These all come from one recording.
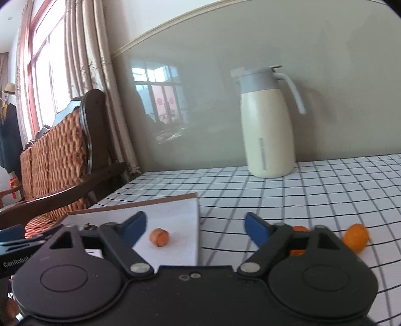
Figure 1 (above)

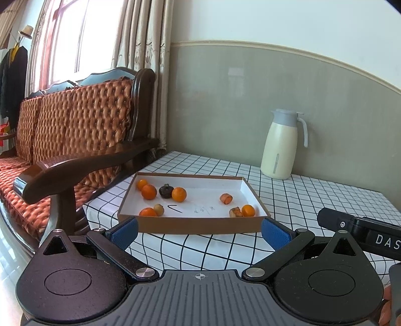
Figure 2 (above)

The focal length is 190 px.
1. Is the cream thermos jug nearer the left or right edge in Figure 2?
Right.
